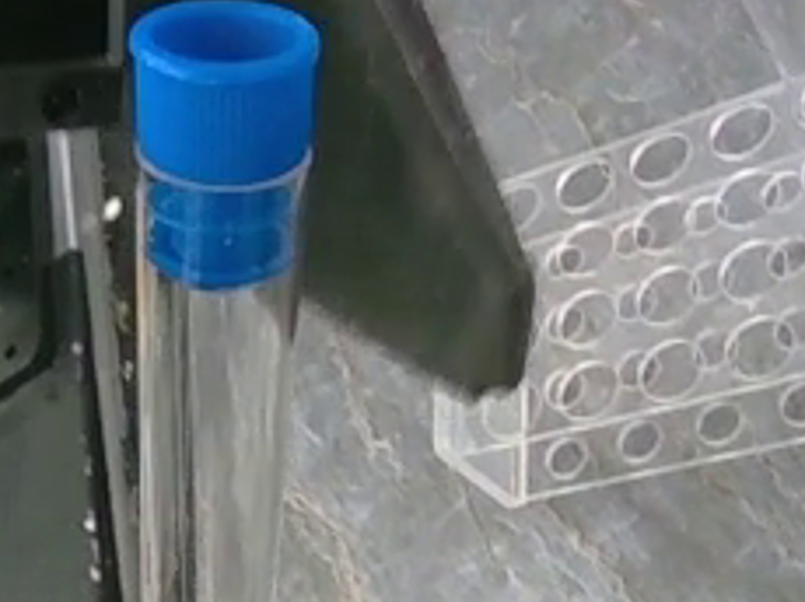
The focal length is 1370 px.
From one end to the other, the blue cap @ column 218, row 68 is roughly 2.0 centimetres.
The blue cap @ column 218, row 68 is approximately 1.2 centimetres in width.
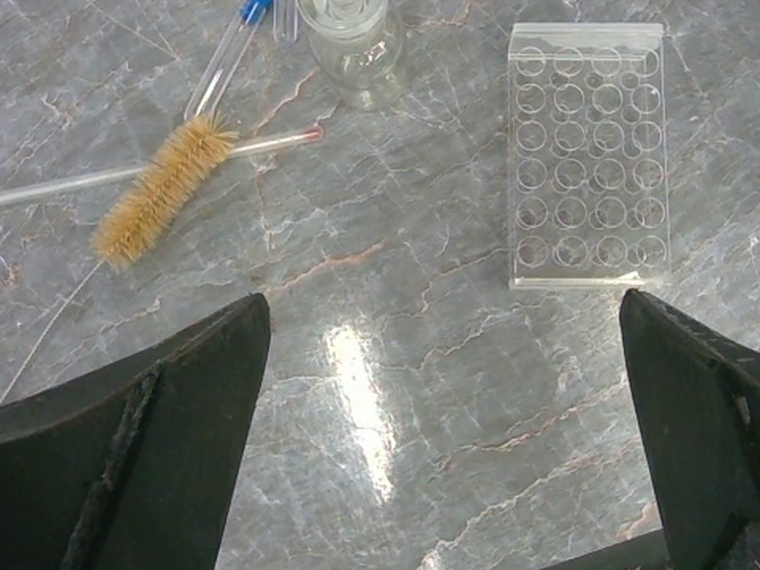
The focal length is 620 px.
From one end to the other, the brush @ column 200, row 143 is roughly 9.0 centimetres.
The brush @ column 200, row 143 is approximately 2.5 centimetres in width.
